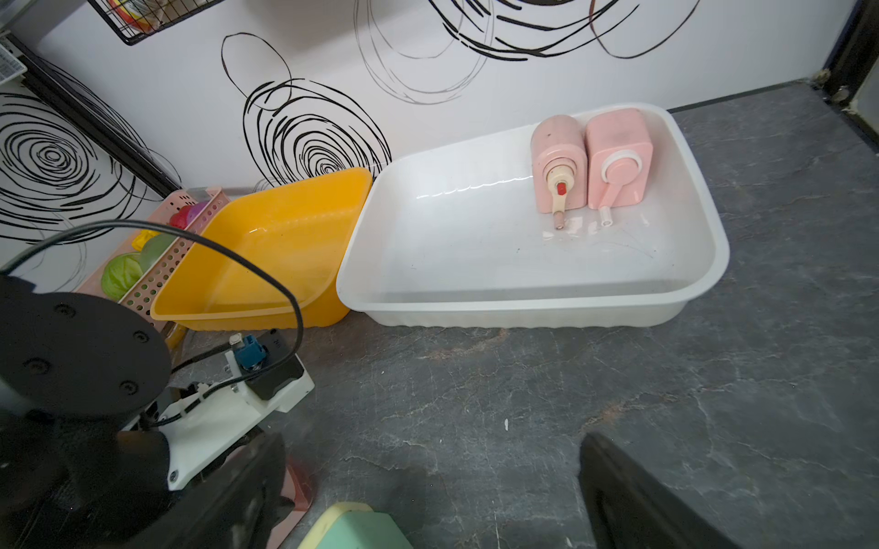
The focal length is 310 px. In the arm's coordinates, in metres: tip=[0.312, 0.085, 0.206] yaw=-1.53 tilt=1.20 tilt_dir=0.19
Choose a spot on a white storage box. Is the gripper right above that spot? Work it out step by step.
White storage box: pixel (456, 256)
Where the gripper would land: (525, 511)
Offset right in the picture ≈ -0.039 m
Offset up in the picture ≈ 0.253 m
Picture right, in the arm's axes = (cos(yaw), sin(yaw)) = (cos(-1.53), sin(-1.53)) = (0.041, -0.999)
Picture up, in the arm's axes = (-sin(yaw), cos(yaw)) = (0.999, 0.041)
Move = offset right * picture right + offset up * picture up = -0.039 * (0.041, -0.999) + 0.253 * (0.999, 0.041) = (0.251, 0.049) m
Goal = tip + move = (0.312, 0.085) + (0.251, 0.049) = (0.563, 0.134) m
Length of the move = sqrt(0.251^2 + 0.049^2) = 0.256 m
Lined up (within 0.02 m)? 0.256 >= 0.02, so no
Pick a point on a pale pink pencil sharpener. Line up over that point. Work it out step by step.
Pale pink pencil sharpener: pixel (618, 138)
Where the gripper would land: (525, 511)
Offset right in the picture ≈ 0.155 m
Offset up in the picture ≈ 0.271 m
Picture right, in the arm's axes = (cos(yaw), sin(yaw)) = (cos(-1.53), sin(-1.53)) = (0.041, -0.999)
Picture up, in the arm's axes = (-sin(yaw), cos(yaw)) = (0.999, 0.041)
Move = offset right * picture right + offset up * picture up = 0.155 * (0.041, -0.999) + 0.271 * (0.999, 0.041) = (0.277, -0.144) m
Goal = tip + move = (0.312, 0.085) + (0.277, -0.144) = (0.589, -0.059) m
Length of the move = sqrt(0.277^2 + (-0.144)^2) = 0.312 m
Lined up already (within 0.02 m)? 0.312 >= 0.02, so no
